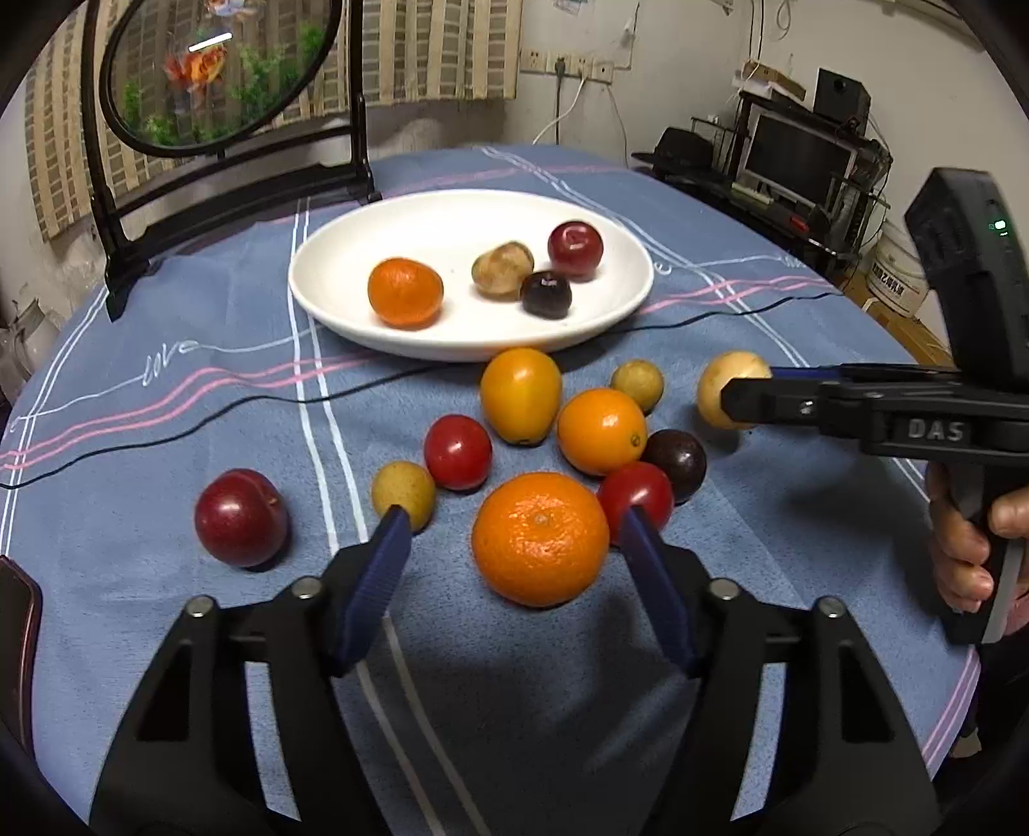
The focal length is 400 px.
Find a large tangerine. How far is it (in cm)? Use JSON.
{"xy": [541, 537], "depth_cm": 11.4}
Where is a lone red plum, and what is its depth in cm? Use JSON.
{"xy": [242, 518], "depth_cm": 11.2}
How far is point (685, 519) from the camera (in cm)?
15.5
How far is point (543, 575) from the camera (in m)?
0.11
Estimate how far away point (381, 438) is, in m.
0.17
